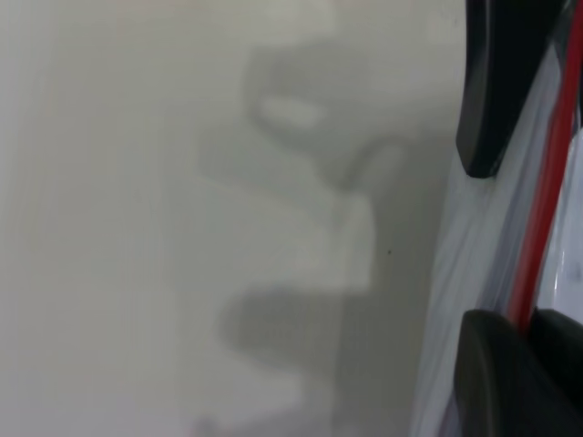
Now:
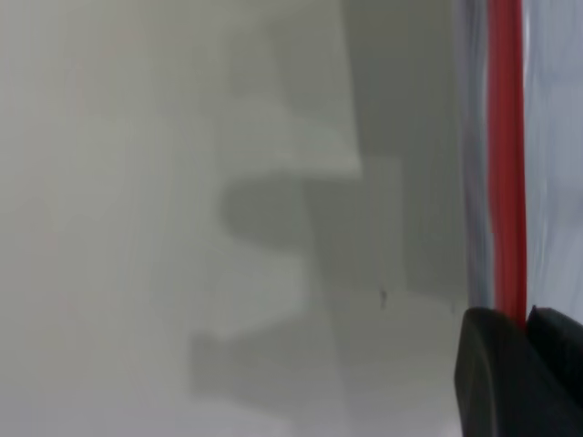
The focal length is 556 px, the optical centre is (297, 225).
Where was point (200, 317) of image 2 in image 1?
out of view
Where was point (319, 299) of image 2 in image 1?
out of view
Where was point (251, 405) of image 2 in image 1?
out of view
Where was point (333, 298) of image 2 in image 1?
out of view
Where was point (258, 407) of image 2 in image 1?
out of view
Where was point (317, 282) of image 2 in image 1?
out of view
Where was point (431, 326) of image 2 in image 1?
out of view
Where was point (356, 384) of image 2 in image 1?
out of view
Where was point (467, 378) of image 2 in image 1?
on the gripper
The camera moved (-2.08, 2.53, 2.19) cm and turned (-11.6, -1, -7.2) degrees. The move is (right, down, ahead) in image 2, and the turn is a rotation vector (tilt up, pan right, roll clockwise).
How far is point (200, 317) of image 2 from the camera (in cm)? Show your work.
Match in image 1: out of view, so can't triangulate
Estimated depth ≈ 24.2 cm
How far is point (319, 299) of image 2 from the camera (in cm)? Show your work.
Match in image 1: out of view, so can't triangulate
Estimated depth ≈ 23.8 cm
